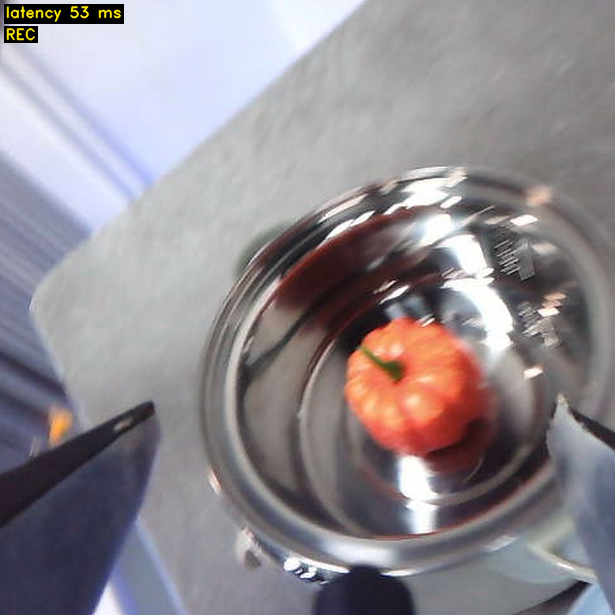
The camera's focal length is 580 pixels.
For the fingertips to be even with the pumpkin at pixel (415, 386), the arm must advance 16.0 cm.
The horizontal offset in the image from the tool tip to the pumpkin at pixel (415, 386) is 3.3 cm to the right.
